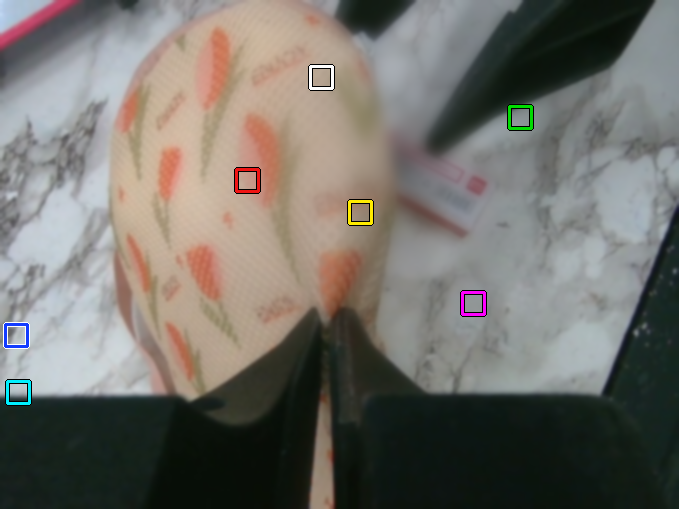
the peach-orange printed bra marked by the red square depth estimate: 156mm.
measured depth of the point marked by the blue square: 297mm.
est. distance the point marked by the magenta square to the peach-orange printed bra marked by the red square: 175mm.
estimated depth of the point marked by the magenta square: 279mm.
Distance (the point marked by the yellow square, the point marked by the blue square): 275mm.
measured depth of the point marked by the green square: 299mm.
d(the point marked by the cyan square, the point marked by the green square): 366mm.
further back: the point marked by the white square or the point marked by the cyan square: The point marked by the cyan square.
